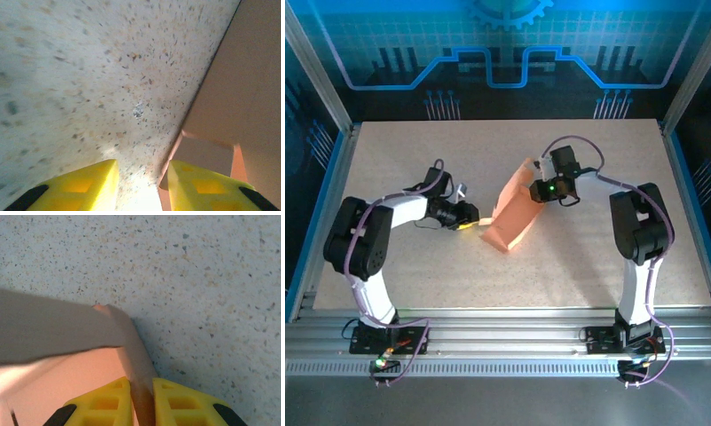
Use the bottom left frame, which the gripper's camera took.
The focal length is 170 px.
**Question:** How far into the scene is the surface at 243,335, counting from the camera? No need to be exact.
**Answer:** about 0.10 m

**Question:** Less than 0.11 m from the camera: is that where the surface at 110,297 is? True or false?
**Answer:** false

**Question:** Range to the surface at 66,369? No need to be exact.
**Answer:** about 0.15 m

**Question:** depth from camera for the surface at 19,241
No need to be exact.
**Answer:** about 0.19 m

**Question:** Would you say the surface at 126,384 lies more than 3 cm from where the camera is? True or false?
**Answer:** true

